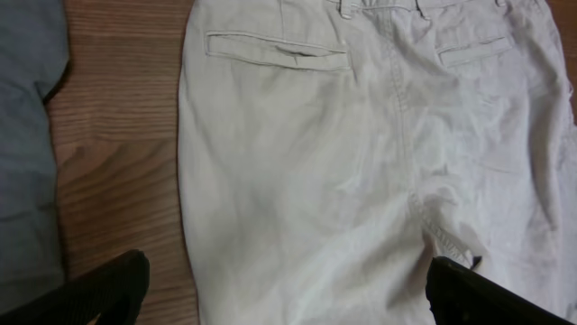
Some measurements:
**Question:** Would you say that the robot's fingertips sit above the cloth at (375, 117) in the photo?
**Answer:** No

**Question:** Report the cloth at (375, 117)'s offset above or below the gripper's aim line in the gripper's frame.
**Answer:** 2.5 centimeters down

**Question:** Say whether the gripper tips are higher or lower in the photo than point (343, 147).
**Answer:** Lower

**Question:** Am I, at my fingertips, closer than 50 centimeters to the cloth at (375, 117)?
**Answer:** Yes

